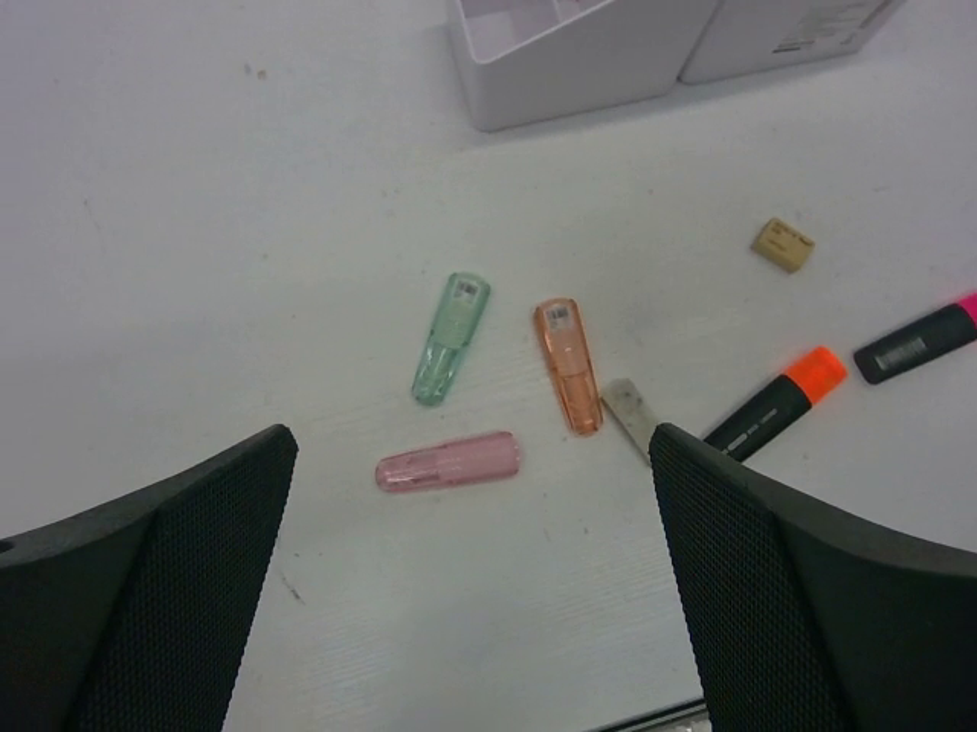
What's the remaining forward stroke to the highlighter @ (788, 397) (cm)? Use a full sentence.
Along the tool axis, the highlighter @ (788, 397) sits beyond the tool tip by 14.5cm.
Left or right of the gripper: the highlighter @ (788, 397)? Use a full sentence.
The highlighter @ (788, 397) lies to the gripper's right.
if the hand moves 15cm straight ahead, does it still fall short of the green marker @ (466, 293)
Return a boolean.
true
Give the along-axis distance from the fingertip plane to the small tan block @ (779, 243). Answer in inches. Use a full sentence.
The forward distance from the fingertips along the tool axis to the small tan block @ (779, 243) is 9.2in.
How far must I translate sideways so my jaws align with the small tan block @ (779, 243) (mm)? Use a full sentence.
Relative to the jaws, the side-to-side position of the small tan block @ (779, 243) is 192mm right.
